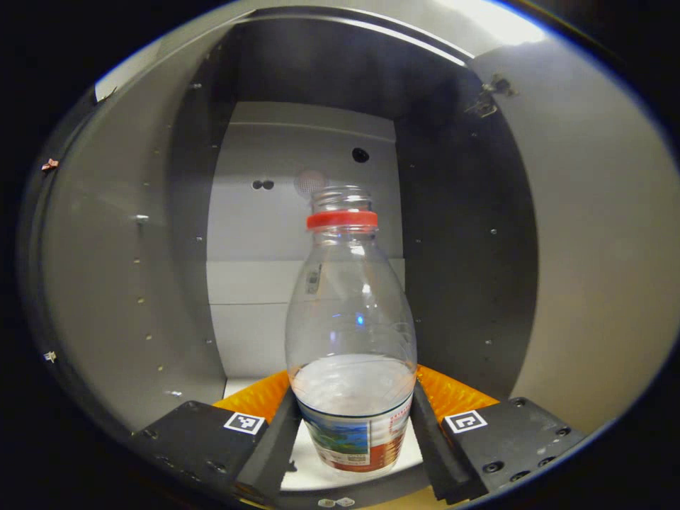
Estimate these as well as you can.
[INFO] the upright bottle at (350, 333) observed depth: 3.4 inches.
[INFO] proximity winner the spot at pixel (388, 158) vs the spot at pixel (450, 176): The spot at pixel (450, 176).
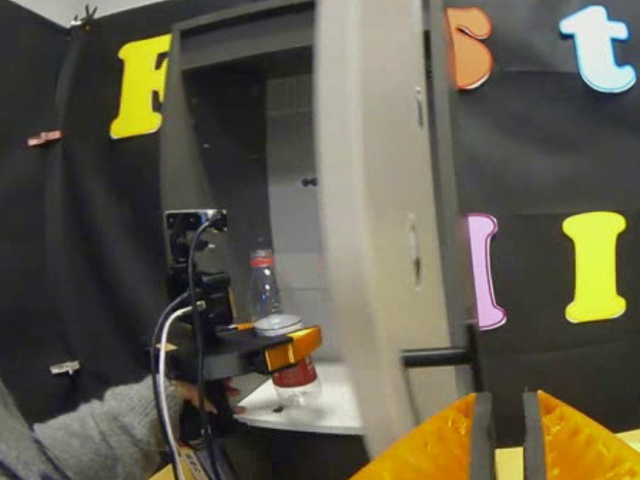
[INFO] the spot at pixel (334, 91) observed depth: 6.2 inches.
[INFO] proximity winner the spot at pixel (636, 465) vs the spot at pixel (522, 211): The spot at pixel (636, 465).
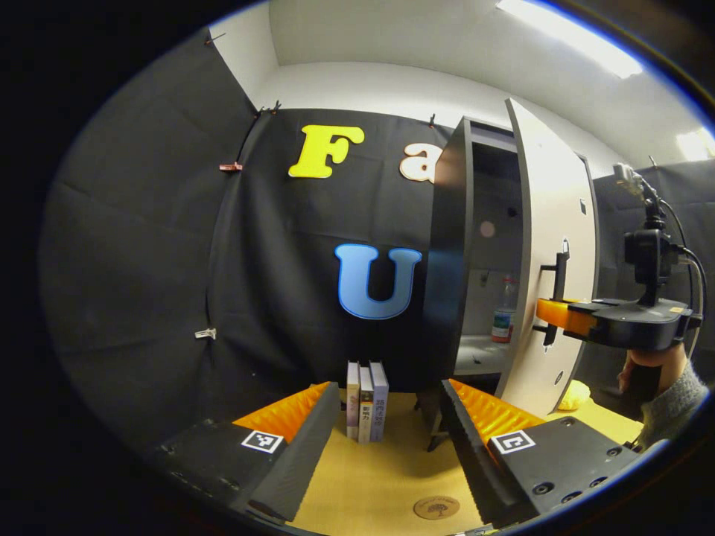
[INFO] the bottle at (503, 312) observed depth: 20.1 inches.
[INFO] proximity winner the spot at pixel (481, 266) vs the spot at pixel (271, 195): The spot at pixel (481, 266).
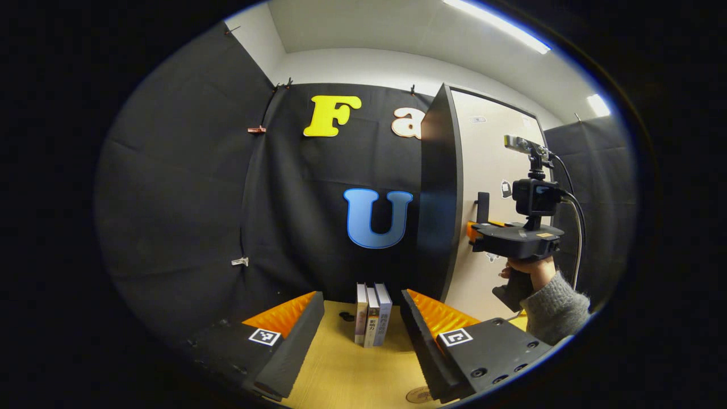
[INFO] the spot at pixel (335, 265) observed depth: 32.4 inches.
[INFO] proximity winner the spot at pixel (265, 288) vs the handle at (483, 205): The handle at (483, 205).
